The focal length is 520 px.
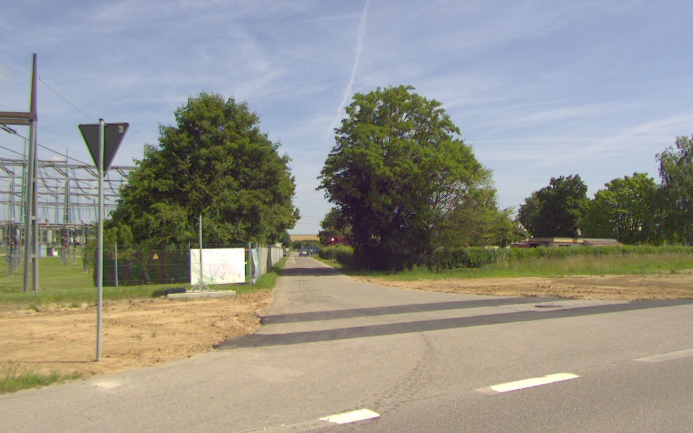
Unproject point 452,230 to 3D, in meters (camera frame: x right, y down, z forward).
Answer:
(8.31, 1.07, 41.43)

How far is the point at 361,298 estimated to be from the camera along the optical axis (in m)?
17.0

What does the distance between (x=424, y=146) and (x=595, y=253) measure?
23278mm

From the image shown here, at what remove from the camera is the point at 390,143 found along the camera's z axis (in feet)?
126

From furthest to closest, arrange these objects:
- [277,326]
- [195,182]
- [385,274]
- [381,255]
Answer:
[381,255]
[195,182]
[385,274]
[277,326]

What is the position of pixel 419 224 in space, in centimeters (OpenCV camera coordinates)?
(560, 57, 4094)

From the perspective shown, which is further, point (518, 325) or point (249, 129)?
point (249, 129)

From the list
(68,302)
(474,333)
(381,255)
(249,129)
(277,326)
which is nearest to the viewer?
(474,333)

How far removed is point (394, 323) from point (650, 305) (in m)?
7.39

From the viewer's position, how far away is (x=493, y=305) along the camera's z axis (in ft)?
48.4

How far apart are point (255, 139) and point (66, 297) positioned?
22.3 metres

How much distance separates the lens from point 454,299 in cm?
1644

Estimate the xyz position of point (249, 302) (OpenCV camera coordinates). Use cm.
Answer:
(-291, 246, 1544)

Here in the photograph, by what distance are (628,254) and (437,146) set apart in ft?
80.1

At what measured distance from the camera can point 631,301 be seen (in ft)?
50.9

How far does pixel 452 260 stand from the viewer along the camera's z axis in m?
47.5

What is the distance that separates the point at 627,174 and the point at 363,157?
57.0 m

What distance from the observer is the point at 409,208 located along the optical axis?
4332 centimetres

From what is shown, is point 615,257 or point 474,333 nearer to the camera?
point 474,333

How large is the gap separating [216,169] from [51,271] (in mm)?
34726

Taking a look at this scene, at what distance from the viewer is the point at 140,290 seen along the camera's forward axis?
64.7 ft

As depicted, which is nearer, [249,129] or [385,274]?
[385,274]

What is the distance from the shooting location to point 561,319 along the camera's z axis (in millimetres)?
11102
